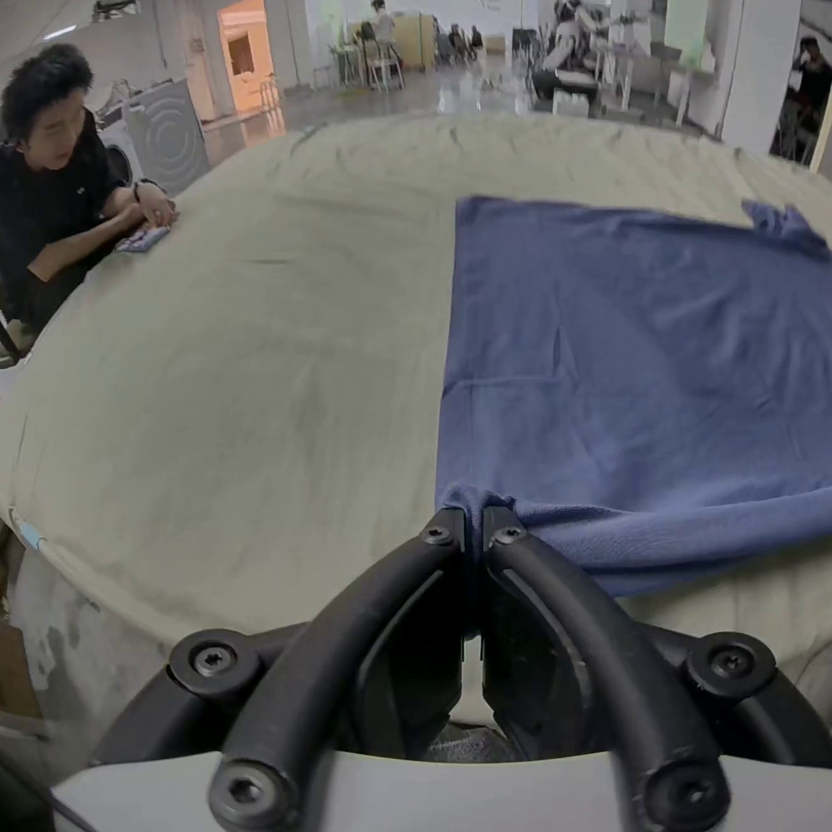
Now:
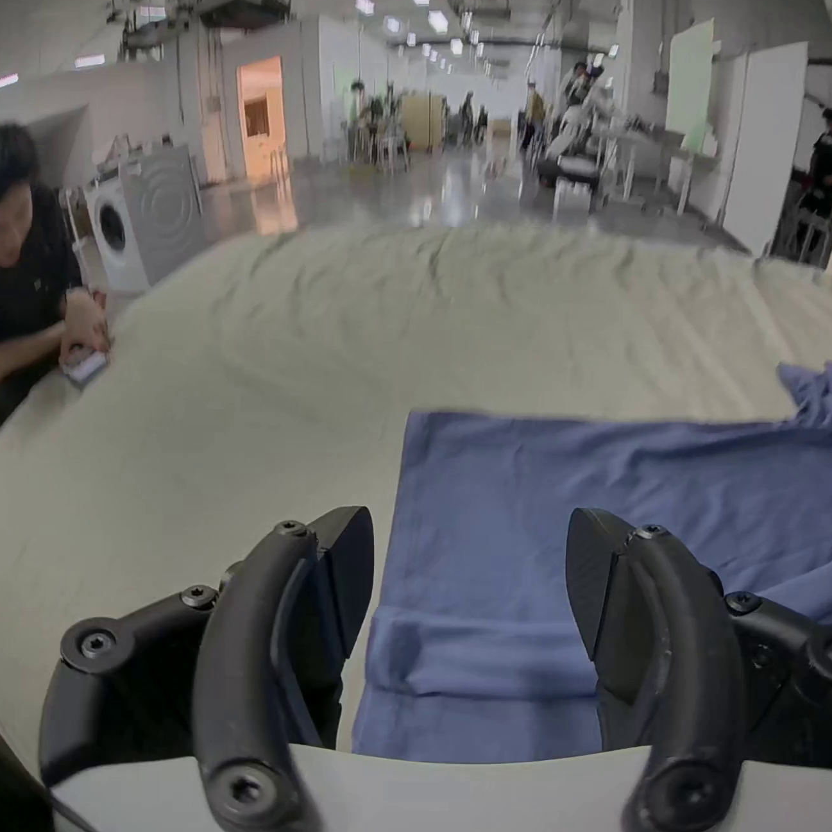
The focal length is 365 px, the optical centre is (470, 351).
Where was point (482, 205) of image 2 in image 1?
[482, 110]
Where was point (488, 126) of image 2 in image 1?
[482, 44]
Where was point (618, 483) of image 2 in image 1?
[612, 235]
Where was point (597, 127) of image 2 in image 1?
[595, 43]
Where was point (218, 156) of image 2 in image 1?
[205, 95]
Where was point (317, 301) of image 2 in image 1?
[362, 160]
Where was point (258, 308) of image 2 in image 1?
[310, 170]
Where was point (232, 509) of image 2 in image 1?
[327, 262]
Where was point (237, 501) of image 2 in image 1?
[330, 257]
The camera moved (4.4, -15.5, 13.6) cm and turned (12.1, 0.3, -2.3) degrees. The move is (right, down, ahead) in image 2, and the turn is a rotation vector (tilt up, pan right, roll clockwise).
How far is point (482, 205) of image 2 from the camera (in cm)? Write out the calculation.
Same point in image 1: (482, 110)
Lens distortion: too large to triangulate
Estimated depth ≈ 321.2 cm
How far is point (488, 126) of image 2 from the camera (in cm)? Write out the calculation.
Same point in image 1: (482, 44)
Lens distortion: too large to triangulate
Estimated depth ≈ 588.2 cm
